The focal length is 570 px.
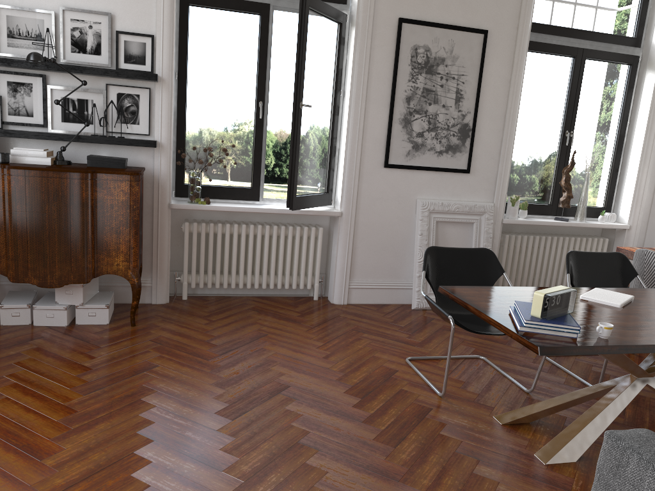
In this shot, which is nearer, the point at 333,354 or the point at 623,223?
the point at 333,354

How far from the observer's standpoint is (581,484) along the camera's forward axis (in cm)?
279

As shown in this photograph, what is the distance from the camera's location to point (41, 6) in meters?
4.35

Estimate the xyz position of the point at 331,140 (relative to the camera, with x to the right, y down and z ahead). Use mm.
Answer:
(33, -1108, 5343)

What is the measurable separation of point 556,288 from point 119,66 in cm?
371

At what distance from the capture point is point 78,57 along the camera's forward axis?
4.46 m

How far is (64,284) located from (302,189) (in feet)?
6.78

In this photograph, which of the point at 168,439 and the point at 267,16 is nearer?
the point at 168,439

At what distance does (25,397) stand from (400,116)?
12.4 ft

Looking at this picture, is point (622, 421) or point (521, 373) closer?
point (622, 421)

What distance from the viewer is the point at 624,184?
20.5 feet

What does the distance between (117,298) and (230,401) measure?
83.3 inches

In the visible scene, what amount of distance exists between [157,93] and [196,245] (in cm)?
135

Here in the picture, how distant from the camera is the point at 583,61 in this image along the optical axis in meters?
5.87

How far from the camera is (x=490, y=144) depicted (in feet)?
18.2

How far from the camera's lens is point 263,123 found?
521 centimetres

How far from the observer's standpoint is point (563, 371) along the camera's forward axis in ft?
13.9

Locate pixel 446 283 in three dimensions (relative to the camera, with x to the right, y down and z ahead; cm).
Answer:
(85, 18, 403)

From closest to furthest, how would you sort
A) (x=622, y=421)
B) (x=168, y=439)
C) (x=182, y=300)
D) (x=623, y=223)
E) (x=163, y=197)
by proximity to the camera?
(x=168, y=439)
(x=622, y=421)
(x=163, y=197)
(x=182, y=300)
(x=623, y=223)

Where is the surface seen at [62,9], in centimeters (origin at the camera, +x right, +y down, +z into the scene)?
(-204, -191, 436)

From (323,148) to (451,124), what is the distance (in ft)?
4.06

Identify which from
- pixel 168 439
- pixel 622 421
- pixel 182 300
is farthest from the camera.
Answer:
pixel 182 300

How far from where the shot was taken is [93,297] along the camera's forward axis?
15.0 ft
